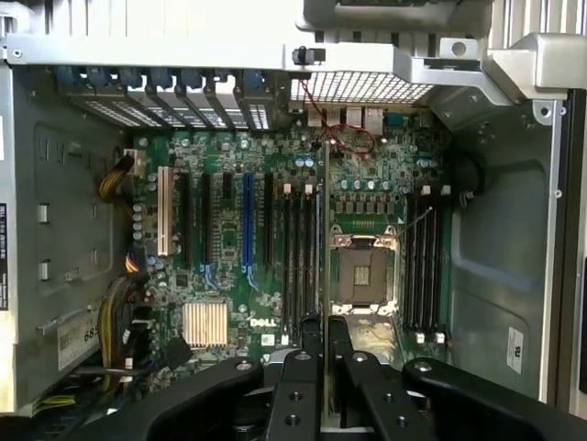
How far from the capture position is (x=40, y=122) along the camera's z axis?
232 millimetres

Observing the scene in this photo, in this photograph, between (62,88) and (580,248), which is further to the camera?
(62,88)

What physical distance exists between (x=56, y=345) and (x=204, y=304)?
13.3cm

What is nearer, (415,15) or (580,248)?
(580,248)

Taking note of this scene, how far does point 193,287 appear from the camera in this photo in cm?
36.4

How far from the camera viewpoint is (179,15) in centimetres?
36.7

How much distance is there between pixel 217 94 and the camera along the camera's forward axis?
0.253 m

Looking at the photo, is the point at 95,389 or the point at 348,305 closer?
the point at 95,389

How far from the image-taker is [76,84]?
243mm

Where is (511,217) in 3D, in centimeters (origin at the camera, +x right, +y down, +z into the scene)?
(16.2, -0.5, 26.6)

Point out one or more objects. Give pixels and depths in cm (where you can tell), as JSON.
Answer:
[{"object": "ram", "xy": [326, 231]}, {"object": "green motherboard", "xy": [230, 277], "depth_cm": 36.5}, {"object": "square processor socket", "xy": [364, 277], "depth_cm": 36.6}]

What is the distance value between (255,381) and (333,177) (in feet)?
0.928

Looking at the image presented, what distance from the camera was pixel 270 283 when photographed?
1.201 ft

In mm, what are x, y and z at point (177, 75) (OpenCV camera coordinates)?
(-78, -100, 241)

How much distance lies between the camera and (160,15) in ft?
1.201

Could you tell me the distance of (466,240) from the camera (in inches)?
13.52

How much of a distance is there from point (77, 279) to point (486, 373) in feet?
1.112

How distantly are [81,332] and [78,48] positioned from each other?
0.209m
